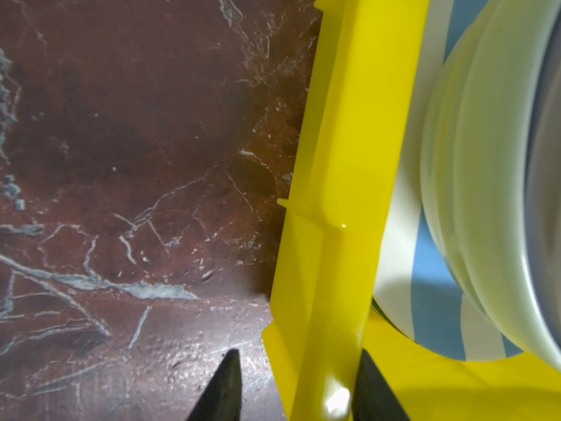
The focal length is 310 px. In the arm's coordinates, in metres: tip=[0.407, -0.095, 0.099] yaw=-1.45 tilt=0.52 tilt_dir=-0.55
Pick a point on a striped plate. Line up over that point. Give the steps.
Striped plate: pixel (434, 312)
Where the gripper would land: (292, 365)
Gap right in the picture ≈ 0.092 m
Gap up in the picture ≈ -0.014 m (measured parallel to the ground, though from here the point appears above the landing spot)
Picture right, in the arm's axes = (cos(yaw), sin(yaw)) = (cos(-1.45), sin(-1.45)) = (0.121, -0.993)
Picture up, in the arm's axes = (-sin(yaw), cos(yaw)) = (0.993, 0.121)
Move = gap right · picture right + gap up · picture up = 0.092 · (0.121, -0.993) + (-0.014) · (0.993, 0.121) = (-0.003, -0.093) m
Goal = tip + move = (0.407, -0.095) + (-0.003, -0.093) = (0.404, -0.188) m
Distance to move = √((-0.003)² + (-0.093)²) = 0.093 m
Lined up before the move (within 0.02 m)? 0.093 ≥ 0.02, so no
